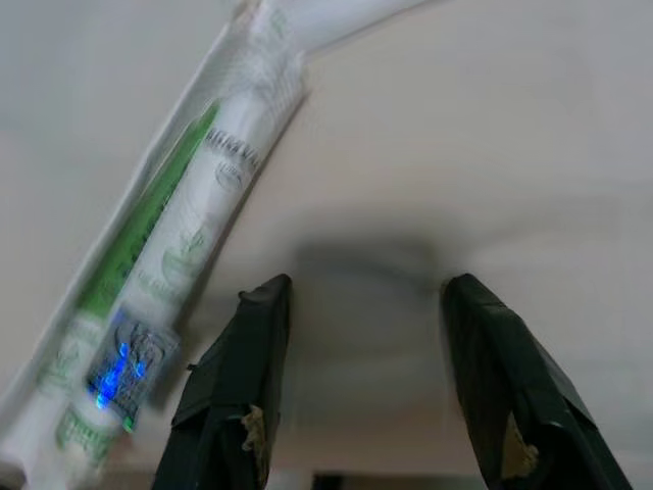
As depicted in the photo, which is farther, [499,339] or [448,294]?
[448,294]

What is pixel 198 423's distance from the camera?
64 mm

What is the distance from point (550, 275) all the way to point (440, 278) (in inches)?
1.01

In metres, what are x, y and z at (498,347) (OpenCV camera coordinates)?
(0.030, 0.019, 0.072)

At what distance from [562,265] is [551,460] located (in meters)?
0.05

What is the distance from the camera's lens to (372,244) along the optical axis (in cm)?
11.0

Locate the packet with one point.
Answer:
(173,275)

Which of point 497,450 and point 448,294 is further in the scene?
point 448,294

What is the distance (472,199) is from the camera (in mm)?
107

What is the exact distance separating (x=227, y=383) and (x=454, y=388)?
5.5cm

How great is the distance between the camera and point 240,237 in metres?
0.12

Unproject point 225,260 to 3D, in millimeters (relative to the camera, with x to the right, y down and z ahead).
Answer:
(-28, 6, 116)

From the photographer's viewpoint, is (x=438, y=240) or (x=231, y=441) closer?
(x=231, y=441)

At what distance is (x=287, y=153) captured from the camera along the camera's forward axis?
120mm

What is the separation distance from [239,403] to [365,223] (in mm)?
59

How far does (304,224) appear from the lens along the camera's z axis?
0.373 feet

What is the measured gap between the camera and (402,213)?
0.357 feet

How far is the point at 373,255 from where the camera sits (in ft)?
0.36
